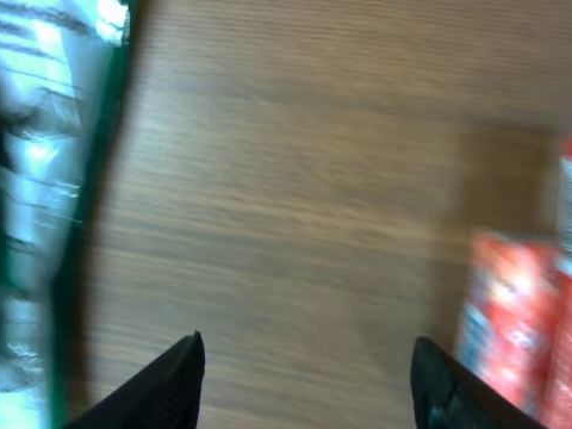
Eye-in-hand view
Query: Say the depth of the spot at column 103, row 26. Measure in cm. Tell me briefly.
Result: 14.5 centimetres, roughly.
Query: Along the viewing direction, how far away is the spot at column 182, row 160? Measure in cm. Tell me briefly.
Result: Maybe 16.0 centimetres.
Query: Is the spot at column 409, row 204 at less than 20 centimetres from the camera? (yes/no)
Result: yes
